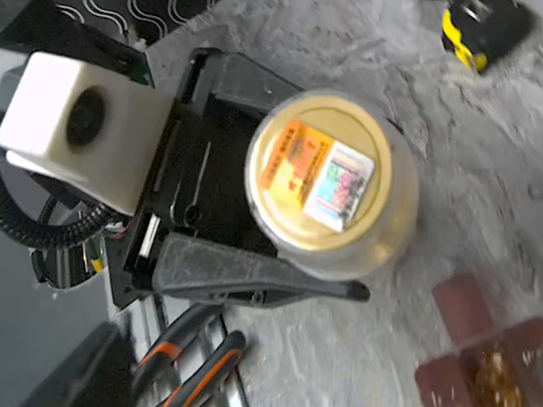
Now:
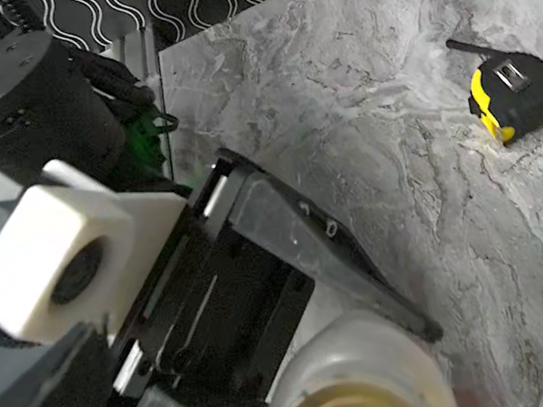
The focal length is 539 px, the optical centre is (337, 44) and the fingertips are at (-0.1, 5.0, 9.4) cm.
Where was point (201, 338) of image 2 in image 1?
[206, 200]
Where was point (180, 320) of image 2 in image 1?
[185, 181]
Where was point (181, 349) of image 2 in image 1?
[191, 206]
